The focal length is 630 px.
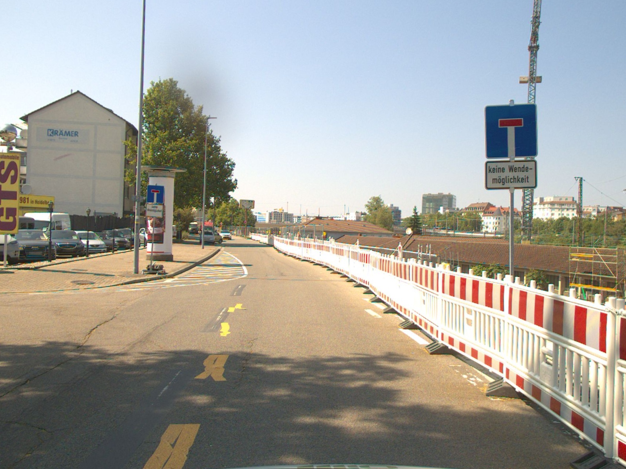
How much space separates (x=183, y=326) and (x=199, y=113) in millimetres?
65470

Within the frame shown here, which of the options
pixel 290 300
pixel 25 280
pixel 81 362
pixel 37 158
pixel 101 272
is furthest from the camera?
pixel 37 158

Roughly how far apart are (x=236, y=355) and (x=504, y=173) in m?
3.87

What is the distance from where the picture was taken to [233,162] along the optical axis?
74.7 meters

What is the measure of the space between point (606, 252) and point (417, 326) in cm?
4927

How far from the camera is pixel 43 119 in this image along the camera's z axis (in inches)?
2658

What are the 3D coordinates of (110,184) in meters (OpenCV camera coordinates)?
(-21.92, -5.19, 68.49)

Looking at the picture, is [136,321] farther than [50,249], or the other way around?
[50,249]

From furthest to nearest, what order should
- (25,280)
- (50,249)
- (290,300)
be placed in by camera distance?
1. (50,249)
2. (25,280)
3. (290,300)

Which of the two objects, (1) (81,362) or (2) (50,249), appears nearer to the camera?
(1) (81,362)

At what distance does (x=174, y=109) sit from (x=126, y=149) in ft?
24.1

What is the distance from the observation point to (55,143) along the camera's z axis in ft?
222

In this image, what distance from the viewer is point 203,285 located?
18.9m

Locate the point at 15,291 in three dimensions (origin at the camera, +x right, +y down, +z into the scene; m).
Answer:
(-8.27, 1.51, 17.58)

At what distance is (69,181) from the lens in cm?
6791

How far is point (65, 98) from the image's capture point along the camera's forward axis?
6766 centimetres

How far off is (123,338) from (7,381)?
2744 mm

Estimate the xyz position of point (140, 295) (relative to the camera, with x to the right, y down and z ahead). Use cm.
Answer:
(-433, 146, 1583)

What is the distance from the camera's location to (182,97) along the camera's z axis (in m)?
72.0

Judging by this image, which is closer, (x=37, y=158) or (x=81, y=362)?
(x=81, y=362)

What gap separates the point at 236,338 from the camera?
920 centimetres

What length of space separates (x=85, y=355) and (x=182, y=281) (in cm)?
1252

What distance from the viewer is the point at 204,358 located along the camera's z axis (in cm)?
766
